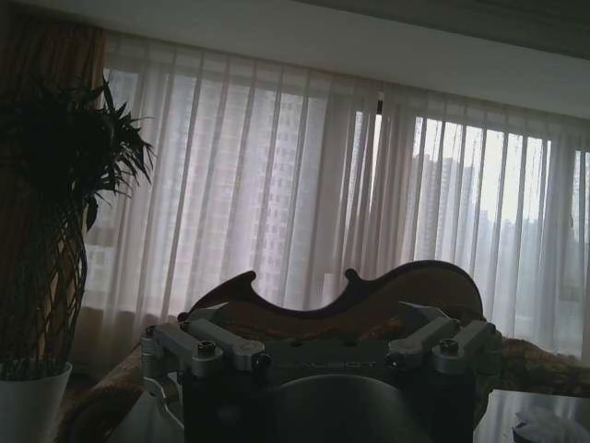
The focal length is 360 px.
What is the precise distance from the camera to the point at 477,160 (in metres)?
2.804

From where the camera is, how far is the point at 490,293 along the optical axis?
9.037ft

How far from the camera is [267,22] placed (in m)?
1.971

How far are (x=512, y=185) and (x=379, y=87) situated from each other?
1296 millimetres

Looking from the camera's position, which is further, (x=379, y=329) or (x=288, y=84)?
(x=288, y=84)

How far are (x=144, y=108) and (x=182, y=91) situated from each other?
0.929 ft

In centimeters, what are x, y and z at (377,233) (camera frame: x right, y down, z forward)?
(59.6, 6.1, 267.1)

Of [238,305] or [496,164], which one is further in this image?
[496,164]

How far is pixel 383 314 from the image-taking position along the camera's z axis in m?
1.935

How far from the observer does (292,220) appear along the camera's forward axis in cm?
258.1

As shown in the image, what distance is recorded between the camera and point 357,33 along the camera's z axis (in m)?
1.963

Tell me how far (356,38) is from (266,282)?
5.335 ft

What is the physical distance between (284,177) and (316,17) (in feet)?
3.433

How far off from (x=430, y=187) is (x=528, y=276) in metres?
1.047

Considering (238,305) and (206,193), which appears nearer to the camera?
(238,305)

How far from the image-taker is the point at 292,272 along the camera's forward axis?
100.91 inches

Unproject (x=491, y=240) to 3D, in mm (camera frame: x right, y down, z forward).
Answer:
(1506, 114, 2781)

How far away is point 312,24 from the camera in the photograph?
1929 millimetres

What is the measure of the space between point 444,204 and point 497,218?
0.442 metres

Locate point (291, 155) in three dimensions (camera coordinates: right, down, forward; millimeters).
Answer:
(-32, -502, 2602)

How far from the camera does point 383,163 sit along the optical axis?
2713 mm
